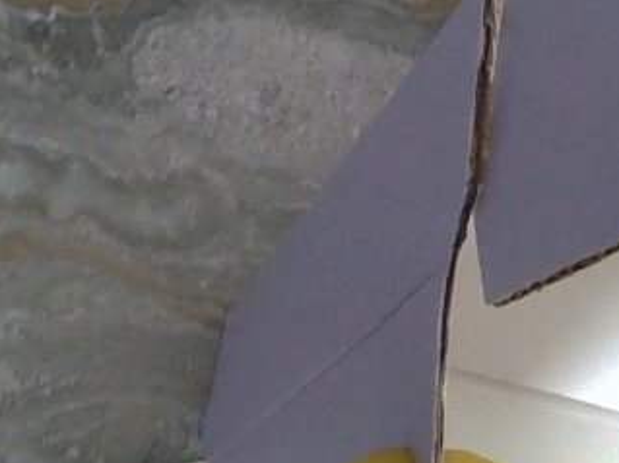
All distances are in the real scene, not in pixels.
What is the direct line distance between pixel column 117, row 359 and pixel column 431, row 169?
About 13.2 centimeters
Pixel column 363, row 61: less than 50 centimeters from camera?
Yep
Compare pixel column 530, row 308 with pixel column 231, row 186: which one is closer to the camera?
Pixel column 530, row 308
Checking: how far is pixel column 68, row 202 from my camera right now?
About 21.6 centimeters
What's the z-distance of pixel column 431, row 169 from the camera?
About 10.5 centimeters
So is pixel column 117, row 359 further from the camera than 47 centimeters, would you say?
Nope
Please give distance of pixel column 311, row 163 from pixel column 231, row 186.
About 2.7 centimeters
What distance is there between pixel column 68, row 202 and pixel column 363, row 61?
About 10.4 centimeters
